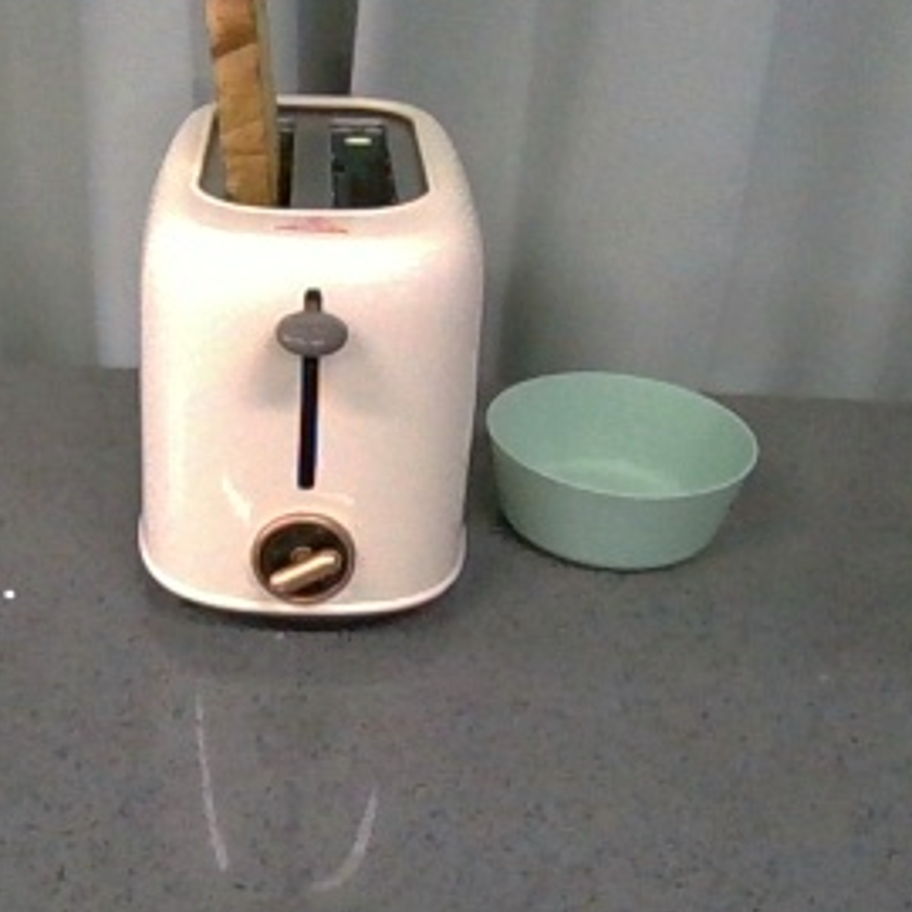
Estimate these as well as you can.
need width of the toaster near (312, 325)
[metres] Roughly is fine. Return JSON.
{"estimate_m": 0.12}
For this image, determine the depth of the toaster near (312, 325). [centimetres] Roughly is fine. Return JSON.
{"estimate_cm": 45}
